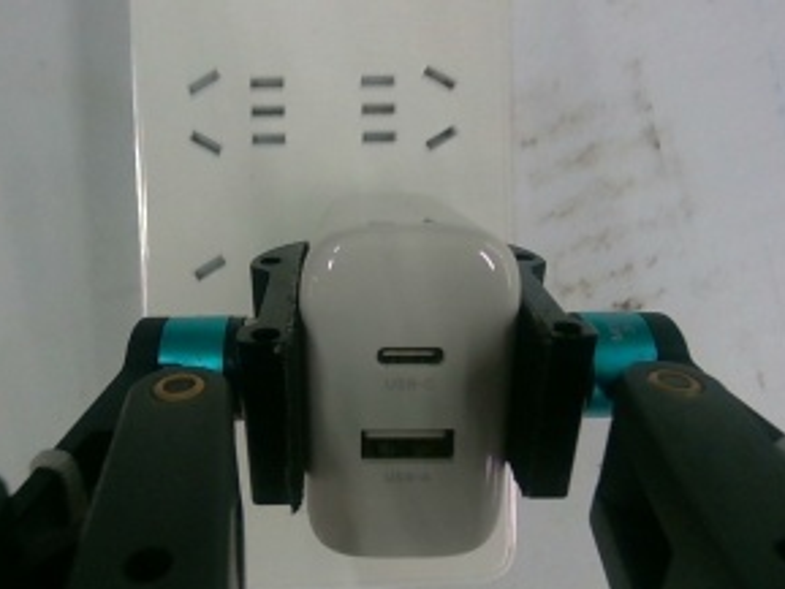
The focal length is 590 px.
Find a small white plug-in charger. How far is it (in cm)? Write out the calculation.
Position in the image: (411, 286)
Endpoints: (308, 375), (509, 375)
Size in pixels = 509 - 308 = 201 px
Physical size: about 3.2 cm
Distance from the camera = focal length * physical size / size in pixels = 590 * 3.2 / 201 = 9.4 cm
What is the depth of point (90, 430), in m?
0.077
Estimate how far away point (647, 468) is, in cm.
6.7
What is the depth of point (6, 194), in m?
0.162
